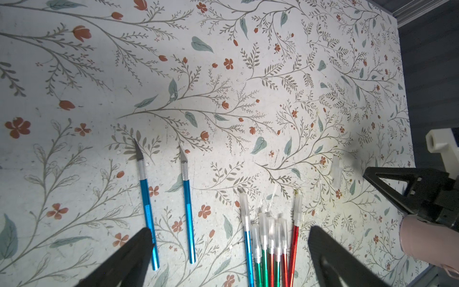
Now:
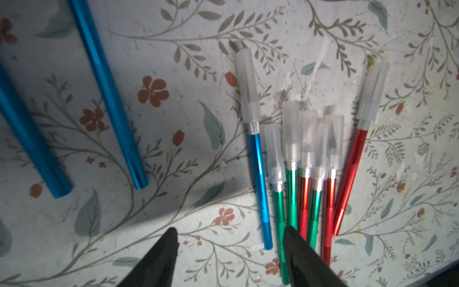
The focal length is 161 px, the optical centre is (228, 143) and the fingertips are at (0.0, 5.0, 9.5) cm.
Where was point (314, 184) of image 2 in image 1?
[276, 257]
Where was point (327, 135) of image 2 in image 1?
[280, 229]
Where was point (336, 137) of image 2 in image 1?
[284, 230]
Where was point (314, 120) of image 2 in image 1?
[273, 221]
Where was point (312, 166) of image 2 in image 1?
[274, 247]
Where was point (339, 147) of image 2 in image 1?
[286, 235]
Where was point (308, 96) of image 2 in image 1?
[270, 209]
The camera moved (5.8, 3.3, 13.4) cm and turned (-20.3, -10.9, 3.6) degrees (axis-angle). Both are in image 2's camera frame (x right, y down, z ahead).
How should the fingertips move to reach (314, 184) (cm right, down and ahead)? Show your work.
In image 1: (276, 257)
Lens distortion: small
Without the rotation = (276, 257) rotated by (20.3, 10.9, -3.6) degrees = (306, 187)
Shift in x = 306 - 314 = -8 px, too small to triangulate
Depth by eye ~ 13.0 cm
Right of the camera ~ 6.9 cm
Down from the camera ~ 3.1 cm
Offset = (right, down, depth) - fingertips = (6.9, 3.1, 13.0) - (0.0, 5.0, 9.5) = (6.9, -1.9, 3.5) cm
Between the fingers? no
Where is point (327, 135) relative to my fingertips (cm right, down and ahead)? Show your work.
In image 1: (280, 229)
Lens distortion: small, but non-square pixels can throw off triangulation
Depth by eye ~ 11.8 cm
Right of the camera = (x - centre x) * depth / focal length = (327 - 228) * 11.8 / 161 = 7.3 cm
Down from the camera = (y - centre y) * depth / focal length = (135 - 143) * 11.8 / 161 = -0.6 cm
Offset = (right, down, depth) - fingertips = (7.3, -0.6, 11.8) - (0.0, 5.0, 9.5) = (7.3, -5.6, 2.3) cm
Between the fingers? no
